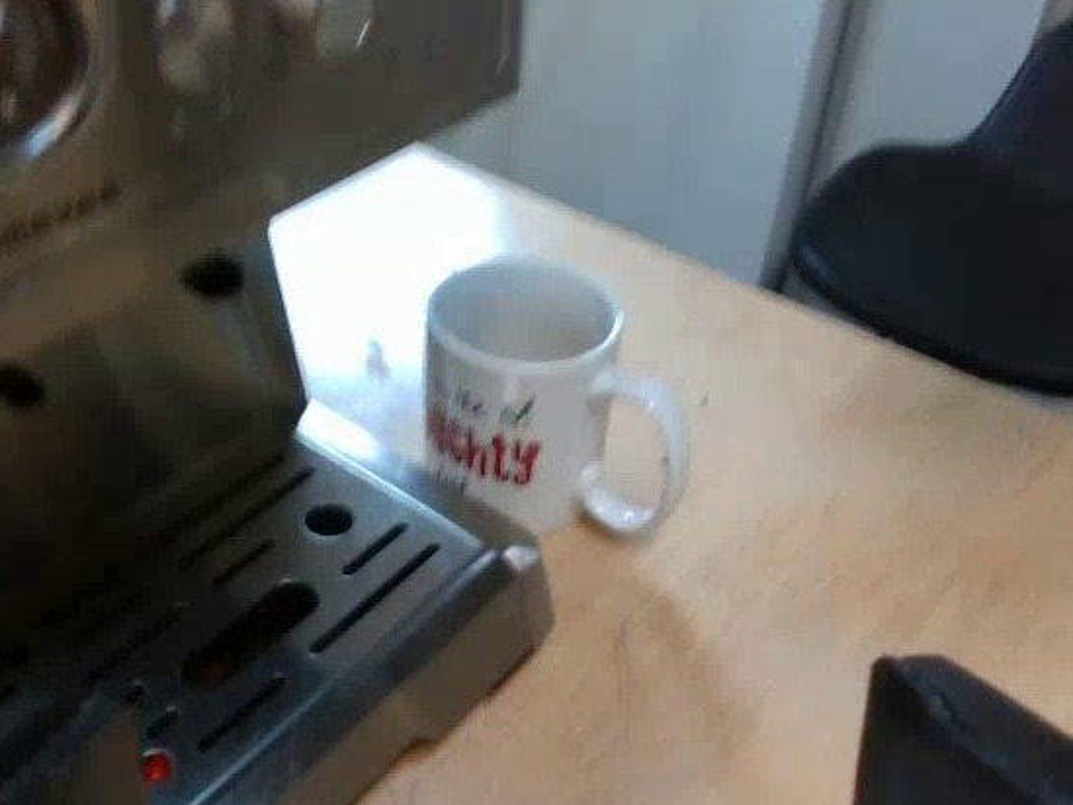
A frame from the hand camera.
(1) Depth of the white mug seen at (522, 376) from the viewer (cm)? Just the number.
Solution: 44.9
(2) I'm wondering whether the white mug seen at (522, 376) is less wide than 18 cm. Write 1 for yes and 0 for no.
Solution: 1
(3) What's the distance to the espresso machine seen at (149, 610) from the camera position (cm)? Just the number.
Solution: 40.0
